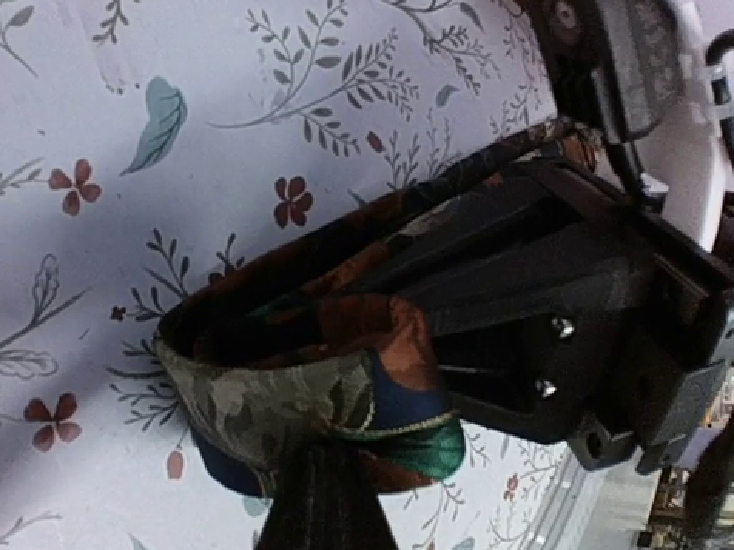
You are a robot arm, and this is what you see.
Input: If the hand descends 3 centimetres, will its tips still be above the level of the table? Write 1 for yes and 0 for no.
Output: 1
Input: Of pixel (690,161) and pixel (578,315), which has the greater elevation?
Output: pixel (690,161)
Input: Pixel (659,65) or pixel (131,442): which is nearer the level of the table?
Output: pixel (131,442)
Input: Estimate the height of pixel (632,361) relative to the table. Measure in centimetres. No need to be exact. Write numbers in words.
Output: nine centimetres
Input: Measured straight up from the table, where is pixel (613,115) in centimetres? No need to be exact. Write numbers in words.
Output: nine centimetres
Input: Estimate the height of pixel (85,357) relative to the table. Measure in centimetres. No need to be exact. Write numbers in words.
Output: zero centimetres
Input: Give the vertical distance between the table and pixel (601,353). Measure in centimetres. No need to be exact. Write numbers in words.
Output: eight centimetres
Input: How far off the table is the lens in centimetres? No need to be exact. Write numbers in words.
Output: twelve centimetres
